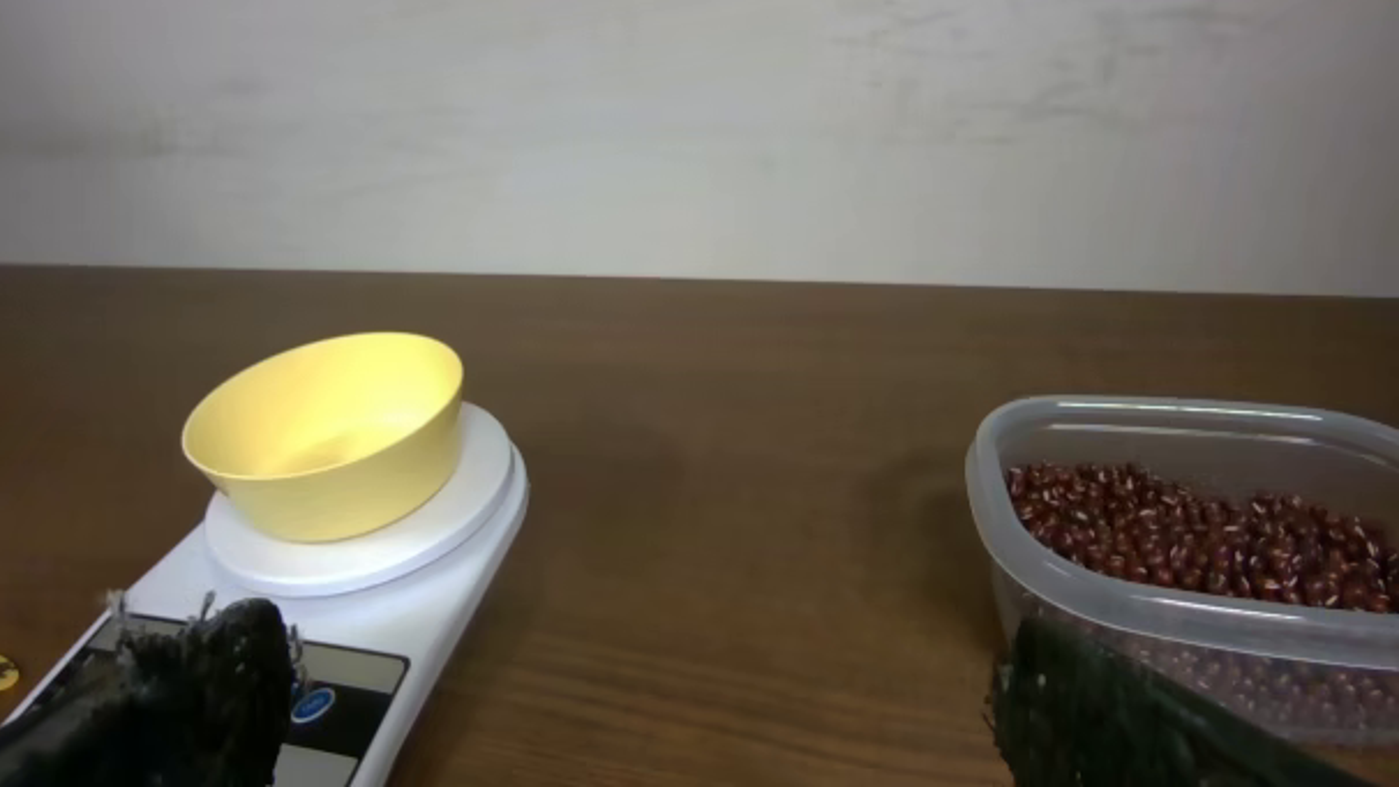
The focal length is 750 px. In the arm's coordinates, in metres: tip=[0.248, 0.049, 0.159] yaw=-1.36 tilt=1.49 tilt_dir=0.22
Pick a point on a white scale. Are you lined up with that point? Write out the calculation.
White scale: at (375, 591)
Spot straight below the gripper: below the picture
Offset right in the picture ≈ -0.130 m
Offset up in the picture ≈ 0.162 m
Picture right, in the arm's axes = (cos(yaw), sin(yaw)) = (cos(-1.36), sin(-1.36)) = (0.209, -0.978)
Picture up, in the arm's axes = (-sin(yaw), cos(yaw)) = (0.978, 0.209)
Move = offset right * picture right + offset up * picture up = -0.130 * (0.209, -0.978) + 0.162 * (0.978, 0.209) = (0.131, 0.161) m
Goal = tip + move = (0.248, 0.049) + (0.131, 0.161) = (0.379, 0.210) m
Distance to move = sqrt(0.131^2 + 0.161^2) = 0.208 m
Lined up (within 0.02 m)? 0.208 >= 0.02, so no
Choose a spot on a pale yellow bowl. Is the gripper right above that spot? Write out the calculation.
Pale yellow bowl: at (324, 432)
Spot straight below the gripper: below the picture
Offset right in the picture ≈ -0.180 m
Offset up in the picture ≈ 0.252 m
Picture right, in the arm's axes = (cos(yaw), sin(yaw)) = (cos(-1.36), sin(-1.36)) = (0.209, -0.978)
Picture up, in the arm's axes = (-sin(yaw), cos(yaw)) = (0.978, 0.209)
Move = offset right * picture right + offset up * picture up = -0.180 * (0.209, -0.978) + 0.252 * (0.978, 0.209) = (0.209, 0.229) m
Goal = tip + move = (0.248, 0.049) + (0.209, 0.229) = (0.457, 0.278) m
Distance to move = sqrt(0.209^2 + 0.229^2) = 0.310 m
Lined up (within 0.02 m)? 0.310 >= 0.02, so no
